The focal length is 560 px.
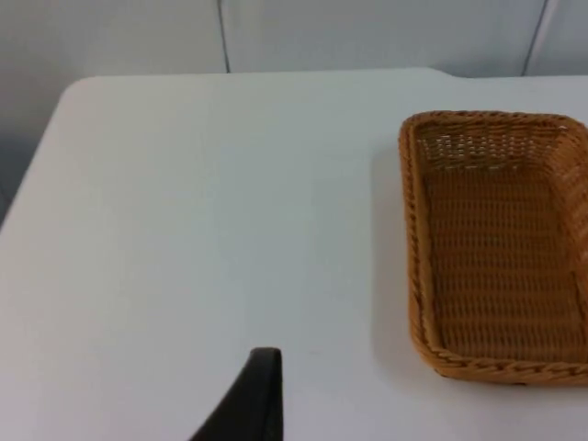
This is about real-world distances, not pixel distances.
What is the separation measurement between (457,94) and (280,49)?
232 millimetres

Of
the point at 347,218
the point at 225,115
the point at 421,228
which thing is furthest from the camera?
the point at 225,115

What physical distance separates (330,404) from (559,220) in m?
0.293

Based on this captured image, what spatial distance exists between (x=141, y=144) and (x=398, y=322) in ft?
1.203

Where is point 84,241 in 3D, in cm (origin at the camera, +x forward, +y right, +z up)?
(56.9, -21.4, -1.1)

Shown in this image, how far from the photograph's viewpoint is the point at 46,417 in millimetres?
450

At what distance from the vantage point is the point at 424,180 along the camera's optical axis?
597 mm

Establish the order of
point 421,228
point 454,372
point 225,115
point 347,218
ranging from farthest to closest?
point 225,115 → point 347,218 → point 421,228 → point 454,372

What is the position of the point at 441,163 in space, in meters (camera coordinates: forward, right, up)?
(0.606, 0.154, 0.072)

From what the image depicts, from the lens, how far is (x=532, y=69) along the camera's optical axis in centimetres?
76.2

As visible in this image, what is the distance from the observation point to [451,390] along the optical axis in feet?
1.504

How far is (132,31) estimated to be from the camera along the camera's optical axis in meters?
0.706

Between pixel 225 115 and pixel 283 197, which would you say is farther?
pixel 225 115

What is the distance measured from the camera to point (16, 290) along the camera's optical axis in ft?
1.742

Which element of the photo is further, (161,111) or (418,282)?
(161,111)

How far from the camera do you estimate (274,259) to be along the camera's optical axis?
0.548 m

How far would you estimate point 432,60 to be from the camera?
74.7cm

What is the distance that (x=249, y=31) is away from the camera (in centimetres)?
70.8

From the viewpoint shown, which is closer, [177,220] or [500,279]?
[500,279]

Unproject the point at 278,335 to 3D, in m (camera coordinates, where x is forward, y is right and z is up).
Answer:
(0.493, -0.017, -0.092)

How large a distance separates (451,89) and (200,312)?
43.6 cm

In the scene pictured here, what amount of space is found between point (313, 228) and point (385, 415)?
0.665ft

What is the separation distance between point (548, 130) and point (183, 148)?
39.6 centimetres
